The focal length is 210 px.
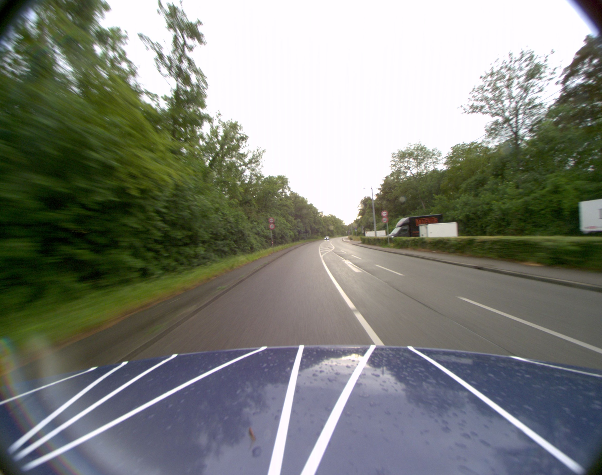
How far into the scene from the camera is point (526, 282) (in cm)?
642

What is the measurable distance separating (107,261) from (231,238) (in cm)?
949

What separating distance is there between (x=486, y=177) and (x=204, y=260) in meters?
36.3

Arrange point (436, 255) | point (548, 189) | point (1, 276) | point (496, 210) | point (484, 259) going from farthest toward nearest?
point (496, 210) → point (548, 189) → point (436, 255) → point (484, 259) → point (1, 276)

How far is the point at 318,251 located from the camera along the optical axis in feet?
77.0

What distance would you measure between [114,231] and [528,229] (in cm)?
3051

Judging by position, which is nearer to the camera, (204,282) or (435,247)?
(204,282)

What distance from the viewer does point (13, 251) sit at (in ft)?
13.4

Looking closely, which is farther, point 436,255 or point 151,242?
point 436,255

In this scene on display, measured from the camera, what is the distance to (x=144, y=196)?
6316 mm

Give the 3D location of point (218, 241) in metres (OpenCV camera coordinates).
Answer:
(-5.79, 0.09, 14.67)

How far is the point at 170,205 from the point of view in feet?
28.5

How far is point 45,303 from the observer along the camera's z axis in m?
4.99

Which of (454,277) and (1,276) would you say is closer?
(1,276)

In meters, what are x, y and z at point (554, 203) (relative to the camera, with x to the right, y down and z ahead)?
(21.81, -3.17, 18.27)

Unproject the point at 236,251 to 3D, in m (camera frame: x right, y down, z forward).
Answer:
(-5.25, 0.94, 16.96)

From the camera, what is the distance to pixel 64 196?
4.76 m

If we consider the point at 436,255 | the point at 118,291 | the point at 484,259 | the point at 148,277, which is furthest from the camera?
the point at 436,255

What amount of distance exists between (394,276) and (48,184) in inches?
405

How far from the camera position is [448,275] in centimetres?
796

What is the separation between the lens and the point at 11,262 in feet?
13.0

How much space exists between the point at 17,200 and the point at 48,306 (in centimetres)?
220

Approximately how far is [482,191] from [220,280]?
32130mm
